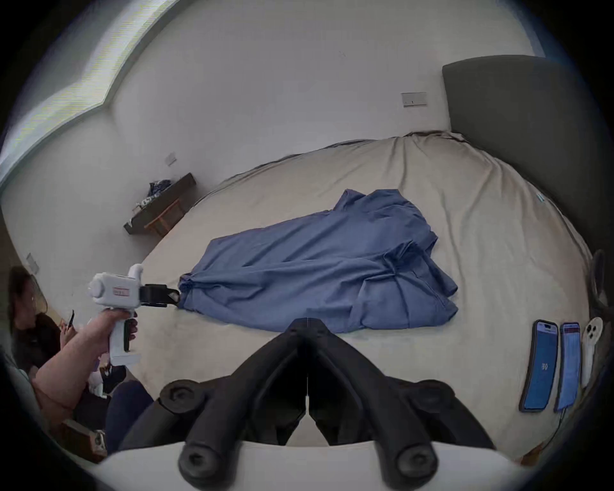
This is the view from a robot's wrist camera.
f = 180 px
Q1. how far away is the point at x=443, y=372 from the camera in this shot
A. 6.9cm B. 3.1cm C. 15.2cm
A1. C. 15.2cm

Q2. distance from the point at x=443, y=372 to the point at x=348, y=231?
A. 18.0cm B. 33.9cm C. 5.1cm D. 9.6cm
A2. B. 33.9cm

Q3. Looking at this photo, is the point at x=298, y=314 farther from the camera than the point at x=177, y=314?
A. No B. Yes
A3. A. No

Q4. Distance of the point at x=177, y=314 relative to the point at x=430, y=264?
A. 59.4cm B. 126.9cm
A4. A. 59.4cm

Q5. Tell which is farther away: the point at x=233, y=160 or the point at x=430, y=264.
A. the point at x=430, y=264 B. the point at x=233, y=160
A5. B. the point at x=233, y=160

Q6. For the log: distance between the point at x=233, y=160 and the point at x=309, y=142?
A. 141.6cm B. 297.8cm C. 67.3cm
A6. C. 67.3cm

